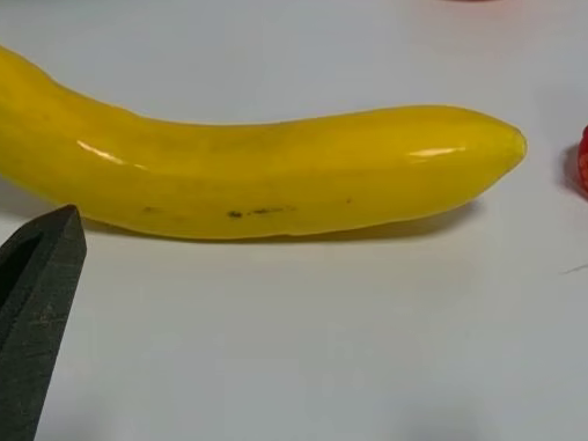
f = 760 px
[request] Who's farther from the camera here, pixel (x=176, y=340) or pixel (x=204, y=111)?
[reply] pixel (x=204, y=111)
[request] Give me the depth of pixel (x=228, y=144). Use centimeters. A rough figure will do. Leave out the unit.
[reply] 26
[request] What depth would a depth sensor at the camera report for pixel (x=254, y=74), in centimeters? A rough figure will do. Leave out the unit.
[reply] 36
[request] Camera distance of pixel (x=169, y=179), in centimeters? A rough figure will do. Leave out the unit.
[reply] 25
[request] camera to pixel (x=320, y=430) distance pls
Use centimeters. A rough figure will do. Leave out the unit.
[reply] 21
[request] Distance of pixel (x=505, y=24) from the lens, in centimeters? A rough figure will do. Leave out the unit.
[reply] 40
